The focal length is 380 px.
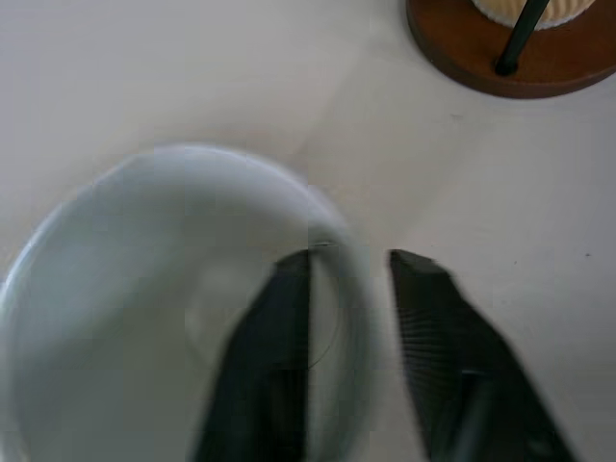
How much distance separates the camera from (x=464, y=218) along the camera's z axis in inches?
5.95

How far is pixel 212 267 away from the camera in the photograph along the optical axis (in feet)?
0.41

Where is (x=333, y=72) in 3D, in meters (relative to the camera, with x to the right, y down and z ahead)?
(0.011, -0.073, 0.174)

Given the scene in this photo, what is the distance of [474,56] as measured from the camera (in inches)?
6.22

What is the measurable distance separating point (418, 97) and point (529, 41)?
49 millimetres

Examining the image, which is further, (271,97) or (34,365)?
(271,97)

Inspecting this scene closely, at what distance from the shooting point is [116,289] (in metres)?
0.10

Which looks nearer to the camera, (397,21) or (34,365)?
(34,365)

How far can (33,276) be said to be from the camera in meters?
0.08

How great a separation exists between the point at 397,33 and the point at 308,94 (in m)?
0.05

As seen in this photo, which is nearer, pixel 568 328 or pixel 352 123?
pixel 568 328

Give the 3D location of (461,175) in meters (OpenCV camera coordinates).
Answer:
(0.062, -0.023, 0.155)

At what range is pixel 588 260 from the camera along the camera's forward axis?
0.465 feet

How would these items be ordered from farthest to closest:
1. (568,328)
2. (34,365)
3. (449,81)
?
(449,81) > (568,328) > (34,365)

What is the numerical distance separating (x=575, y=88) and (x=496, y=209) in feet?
0.20

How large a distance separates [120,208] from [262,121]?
96mm

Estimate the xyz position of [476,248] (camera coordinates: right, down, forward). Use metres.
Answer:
(0.065, 0.007, 0.148)

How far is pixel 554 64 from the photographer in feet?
0.50

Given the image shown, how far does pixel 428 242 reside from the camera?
150mm

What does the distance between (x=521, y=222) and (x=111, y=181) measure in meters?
0.14

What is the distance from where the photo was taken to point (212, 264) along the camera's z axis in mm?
125

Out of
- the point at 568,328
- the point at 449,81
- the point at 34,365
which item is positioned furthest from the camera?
the point at 449,81

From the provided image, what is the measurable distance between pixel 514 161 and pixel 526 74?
0.04 m
